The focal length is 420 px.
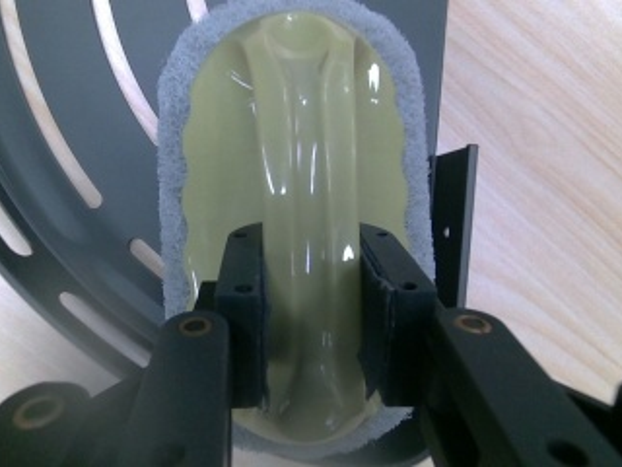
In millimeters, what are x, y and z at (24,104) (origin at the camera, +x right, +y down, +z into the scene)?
(-124, -56, 171)

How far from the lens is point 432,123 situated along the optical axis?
18.2cm

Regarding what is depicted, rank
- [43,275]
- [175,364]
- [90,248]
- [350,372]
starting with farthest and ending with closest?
[90,248], [43,275], [350,372], [175,364]

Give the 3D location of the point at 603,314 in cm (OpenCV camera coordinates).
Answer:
(12.9, 3.6, 20.0)

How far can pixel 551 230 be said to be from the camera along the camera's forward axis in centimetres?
19.5

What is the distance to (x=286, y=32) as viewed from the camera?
86 millimetres

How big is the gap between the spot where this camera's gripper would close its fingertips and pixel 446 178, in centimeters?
8.4

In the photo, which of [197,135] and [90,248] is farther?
[90,248]

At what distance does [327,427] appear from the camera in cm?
8.8

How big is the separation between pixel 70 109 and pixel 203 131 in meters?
0.117

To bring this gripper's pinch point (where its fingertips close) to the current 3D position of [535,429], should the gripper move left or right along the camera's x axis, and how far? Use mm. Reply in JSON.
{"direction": "right", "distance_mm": 29}

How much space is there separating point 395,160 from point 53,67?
156 millimetres

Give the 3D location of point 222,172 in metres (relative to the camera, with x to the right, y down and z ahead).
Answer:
(-0.020, -0.014, 0.093)

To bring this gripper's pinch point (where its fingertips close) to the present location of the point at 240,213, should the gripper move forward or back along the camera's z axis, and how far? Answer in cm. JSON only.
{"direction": "back", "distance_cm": 1.9}

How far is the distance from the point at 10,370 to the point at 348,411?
0.177 metres

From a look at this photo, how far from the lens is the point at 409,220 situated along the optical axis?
109 mm

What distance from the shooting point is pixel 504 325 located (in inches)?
2.92

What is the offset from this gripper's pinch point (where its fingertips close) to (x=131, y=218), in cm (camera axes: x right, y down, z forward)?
(-7.7, -1.3, 6.7)

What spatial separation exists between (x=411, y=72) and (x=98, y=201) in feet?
0.460

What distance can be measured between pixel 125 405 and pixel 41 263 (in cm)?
13.2

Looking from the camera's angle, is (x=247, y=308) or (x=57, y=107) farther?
(x=57, y=107)

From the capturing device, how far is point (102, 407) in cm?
6.0

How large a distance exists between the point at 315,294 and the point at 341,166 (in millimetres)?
26

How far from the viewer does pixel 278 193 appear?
0.085 metres

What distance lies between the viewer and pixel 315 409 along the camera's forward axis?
8.7 cm

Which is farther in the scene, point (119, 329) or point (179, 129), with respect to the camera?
point (119, 329)

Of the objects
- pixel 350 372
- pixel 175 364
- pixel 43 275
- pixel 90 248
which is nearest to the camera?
pixel 175 364
